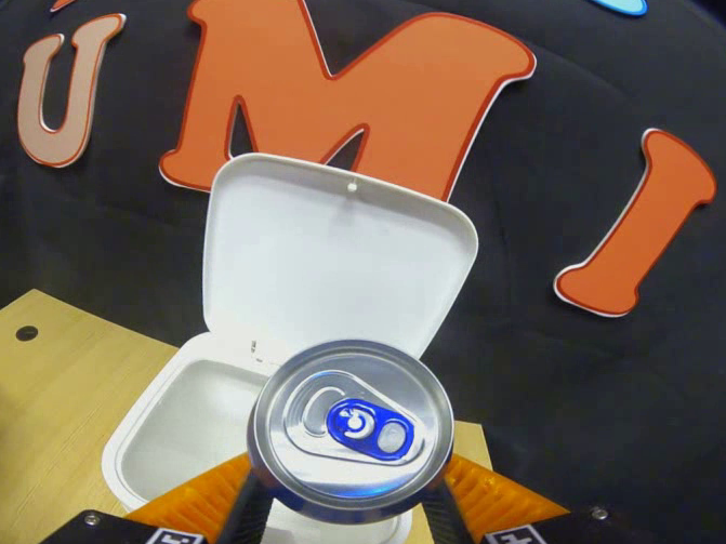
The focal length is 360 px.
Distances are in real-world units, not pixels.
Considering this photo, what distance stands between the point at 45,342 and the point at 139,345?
0.18 metres

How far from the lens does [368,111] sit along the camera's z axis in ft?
0.95

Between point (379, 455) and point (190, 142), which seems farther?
point (190, 142)

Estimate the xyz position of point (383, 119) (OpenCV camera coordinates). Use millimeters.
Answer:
(21, -162, 295)

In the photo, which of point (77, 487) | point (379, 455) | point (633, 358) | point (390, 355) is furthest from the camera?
point (633, 358)

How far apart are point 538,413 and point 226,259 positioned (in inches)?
25.43

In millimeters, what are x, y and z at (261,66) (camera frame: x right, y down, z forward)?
(-92, -229, 269)

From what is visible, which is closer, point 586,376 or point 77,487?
point 77,487

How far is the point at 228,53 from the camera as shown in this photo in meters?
0.26

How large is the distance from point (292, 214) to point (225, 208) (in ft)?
0.16

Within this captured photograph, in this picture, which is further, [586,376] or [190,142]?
[586,376]

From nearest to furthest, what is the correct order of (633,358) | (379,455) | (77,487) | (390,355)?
(379,455) < (390,355) < (77,487) < (633,358)

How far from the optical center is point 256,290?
265 millimetres

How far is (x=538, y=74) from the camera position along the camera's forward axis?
0.844 ft

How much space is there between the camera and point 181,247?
0.42 meters

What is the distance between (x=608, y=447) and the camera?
1.568 ft

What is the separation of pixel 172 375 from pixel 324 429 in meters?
0.20

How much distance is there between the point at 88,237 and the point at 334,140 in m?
0.43

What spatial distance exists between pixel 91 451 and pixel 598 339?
758 mm

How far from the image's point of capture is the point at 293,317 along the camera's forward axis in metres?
0.28

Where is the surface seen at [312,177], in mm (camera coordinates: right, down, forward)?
(-31, -67, 208)

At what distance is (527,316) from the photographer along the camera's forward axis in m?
0.45

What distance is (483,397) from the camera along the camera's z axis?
547 millimetres
